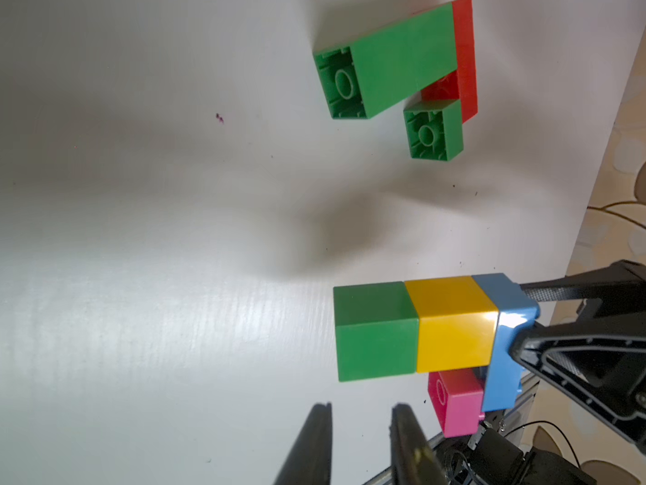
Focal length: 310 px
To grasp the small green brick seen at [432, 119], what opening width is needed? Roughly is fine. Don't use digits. four centimetres
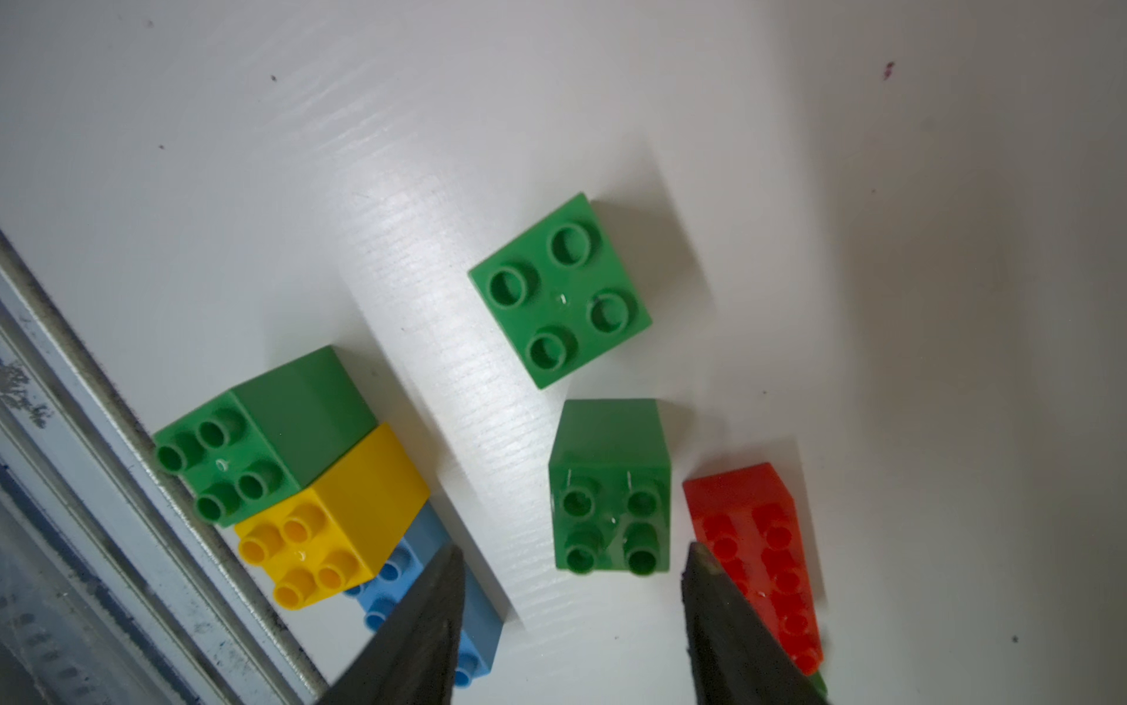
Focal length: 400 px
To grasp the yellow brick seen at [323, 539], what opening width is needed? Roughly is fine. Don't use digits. three centimetres
